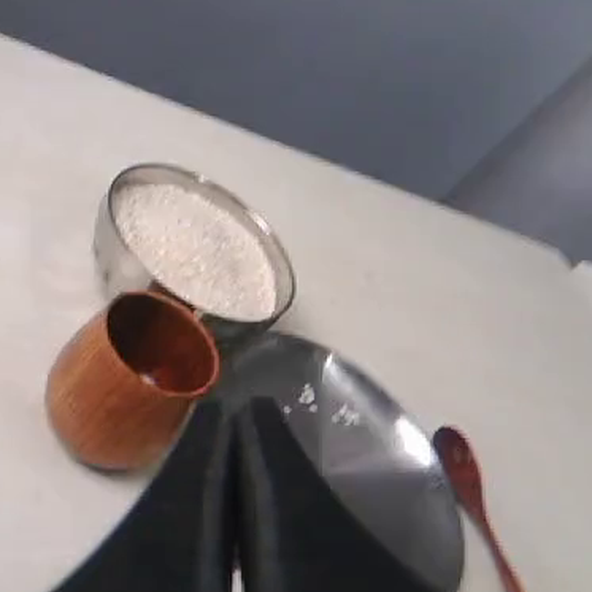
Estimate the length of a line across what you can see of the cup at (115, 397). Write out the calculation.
True size ≈ 9.3 cm
Edges: (74, 456), (181, 305)
Size in pixels = √((181 - 74)² + (456 - 305)²) = 185 px
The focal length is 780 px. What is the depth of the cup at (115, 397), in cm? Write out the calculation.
Distance from the camera = focal length · true size / size in pixels = 780 · 9.3 / 185 = 39.2 cm
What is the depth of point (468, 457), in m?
0.59
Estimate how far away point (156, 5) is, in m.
0.93
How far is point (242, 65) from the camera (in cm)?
101.8
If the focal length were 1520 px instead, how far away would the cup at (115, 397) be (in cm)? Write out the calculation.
Distance from the camera = focal length · true size / size in pixels = 1520 · 9.3 / 185 = 76.4 cm
